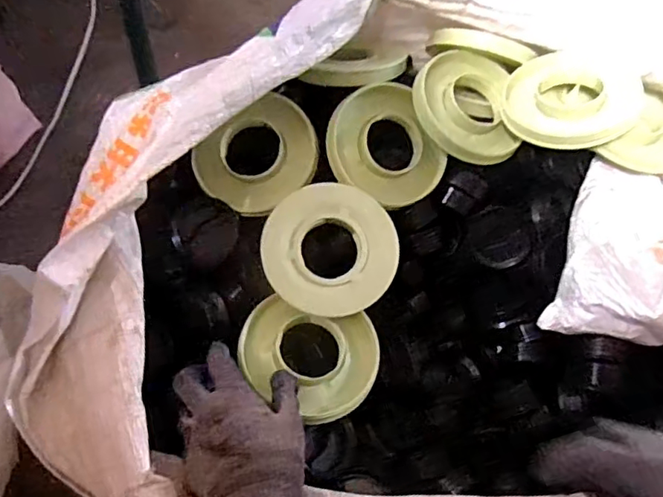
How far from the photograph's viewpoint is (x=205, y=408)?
0.436 meters

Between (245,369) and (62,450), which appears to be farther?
(245,369)

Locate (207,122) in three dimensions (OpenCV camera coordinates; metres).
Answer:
(-0.101, -0.102, 0.457)

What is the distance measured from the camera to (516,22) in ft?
1.973

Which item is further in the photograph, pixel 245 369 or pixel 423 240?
pixel 423 240

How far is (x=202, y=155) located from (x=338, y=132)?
0.140 m

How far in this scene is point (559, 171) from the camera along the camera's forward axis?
0.594 meters

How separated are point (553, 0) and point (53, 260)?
1.755 ft

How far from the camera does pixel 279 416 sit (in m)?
0.432

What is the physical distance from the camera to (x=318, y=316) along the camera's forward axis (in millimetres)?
535

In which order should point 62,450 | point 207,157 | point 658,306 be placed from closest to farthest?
point 62,450, point 658,306, point 207,157

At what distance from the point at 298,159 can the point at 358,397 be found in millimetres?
243

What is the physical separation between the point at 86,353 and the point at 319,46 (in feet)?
1.103

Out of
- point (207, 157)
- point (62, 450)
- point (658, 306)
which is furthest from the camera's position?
point (207, 157)

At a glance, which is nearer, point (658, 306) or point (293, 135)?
point (658, 306)

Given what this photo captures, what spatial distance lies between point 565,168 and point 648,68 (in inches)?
4.81

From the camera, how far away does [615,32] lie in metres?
0.569

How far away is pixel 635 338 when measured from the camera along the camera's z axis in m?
0.517

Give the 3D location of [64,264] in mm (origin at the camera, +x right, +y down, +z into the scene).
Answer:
(-208, 12, 439)

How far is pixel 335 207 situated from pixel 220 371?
193 mm

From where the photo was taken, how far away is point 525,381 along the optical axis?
0.553 meters

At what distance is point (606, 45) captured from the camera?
575 mm

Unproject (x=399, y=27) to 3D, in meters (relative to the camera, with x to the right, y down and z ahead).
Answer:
(0.083, -0.269, 0.685)
